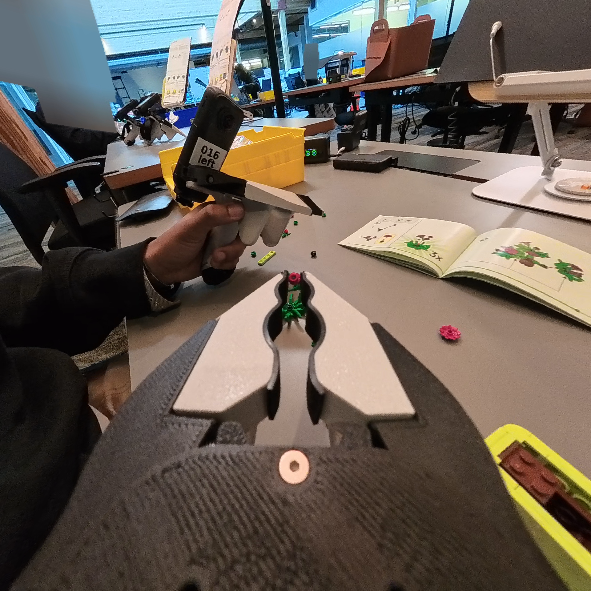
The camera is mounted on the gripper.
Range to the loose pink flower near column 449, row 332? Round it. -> 21 cm
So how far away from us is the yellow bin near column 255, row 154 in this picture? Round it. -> 49 cm
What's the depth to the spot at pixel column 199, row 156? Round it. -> 28 cm
